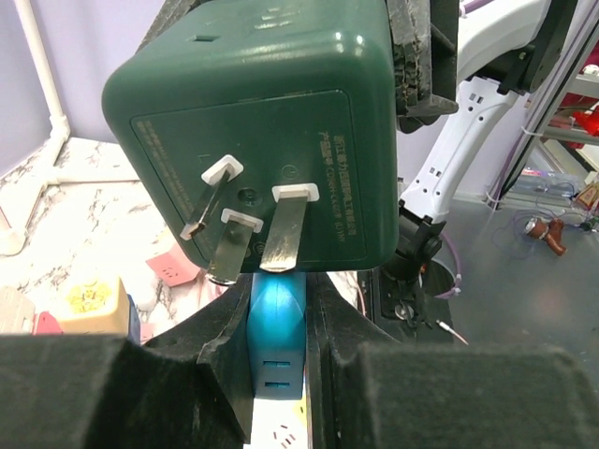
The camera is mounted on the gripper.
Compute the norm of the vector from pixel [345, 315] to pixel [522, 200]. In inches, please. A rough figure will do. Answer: 37 in
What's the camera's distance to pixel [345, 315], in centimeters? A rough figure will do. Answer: 9 cm
